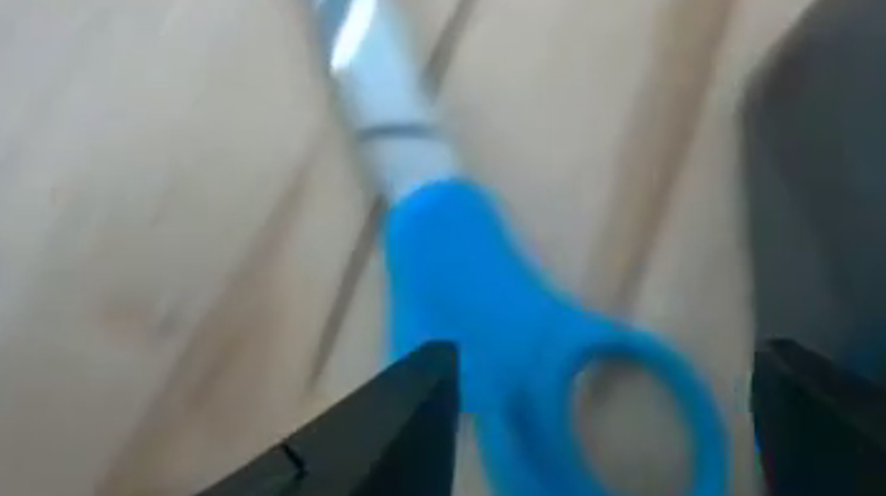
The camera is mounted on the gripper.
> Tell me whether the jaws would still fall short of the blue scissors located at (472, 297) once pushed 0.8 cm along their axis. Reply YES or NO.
YES.
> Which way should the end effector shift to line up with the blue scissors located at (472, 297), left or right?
Left, as far as I can tell.
